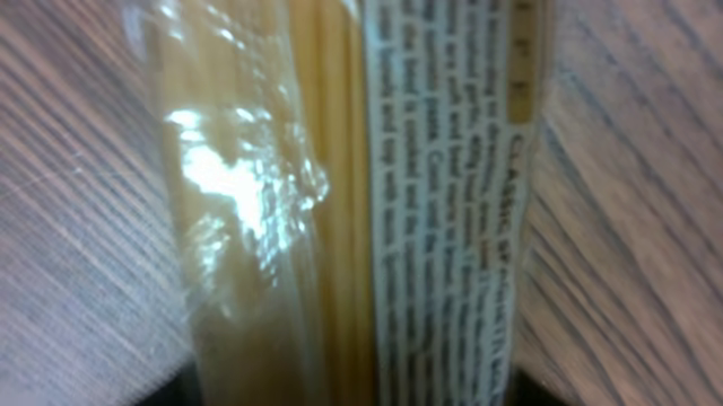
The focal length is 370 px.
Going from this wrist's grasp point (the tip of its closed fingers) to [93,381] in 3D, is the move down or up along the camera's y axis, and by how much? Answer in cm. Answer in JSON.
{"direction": "down", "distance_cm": 1.9}

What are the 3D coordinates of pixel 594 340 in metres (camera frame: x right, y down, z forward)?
(0.064, 0.038, 0.098)

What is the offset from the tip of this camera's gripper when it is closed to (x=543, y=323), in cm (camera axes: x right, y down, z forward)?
(5.0, -0.2, 0.3)

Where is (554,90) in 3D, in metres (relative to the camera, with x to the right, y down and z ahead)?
(0.044, -0.025, 0.081)

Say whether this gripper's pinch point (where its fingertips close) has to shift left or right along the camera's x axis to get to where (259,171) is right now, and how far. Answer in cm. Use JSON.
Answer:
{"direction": "left", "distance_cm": 2.3}

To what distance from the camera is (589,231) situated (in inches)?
3.55

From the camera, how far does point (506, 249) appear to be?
0.297 feet

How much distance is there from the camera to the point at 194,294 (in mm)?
97

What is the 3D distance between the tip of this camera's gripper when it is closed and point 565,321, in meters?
0.06

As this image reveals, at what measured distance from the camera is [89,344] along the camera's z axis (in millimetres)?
104

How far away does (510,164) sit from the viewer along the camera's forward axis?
3.32 inches

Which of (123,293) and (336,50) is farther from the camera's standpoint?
(123,293)

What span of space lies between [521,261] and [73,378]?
13.2 cm

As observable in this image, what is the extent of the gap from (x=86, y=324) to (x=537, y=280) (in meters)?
0.12

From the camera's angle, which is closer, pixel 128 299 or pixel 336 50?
pixel 336 50

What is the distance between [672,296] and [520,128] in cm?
6.2

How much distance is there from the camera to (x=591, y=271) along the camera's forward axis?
0.09 metres

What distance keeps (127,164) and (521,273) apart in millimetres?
103

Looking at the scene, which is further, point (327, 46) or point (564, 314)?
point (564, 314)

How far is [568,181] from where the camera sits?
0.09 metres

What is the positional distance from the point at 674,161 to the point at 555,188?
0.091 feet

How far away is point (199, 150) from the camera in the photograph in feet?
0.28

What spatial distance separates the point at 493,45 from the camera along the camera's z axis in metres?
0.08

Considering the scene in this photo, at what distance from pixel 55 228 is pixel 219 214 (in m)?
0.05

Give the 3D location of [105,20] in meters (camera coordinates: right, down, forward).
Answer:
(-0.056, -0.040, 0.081)
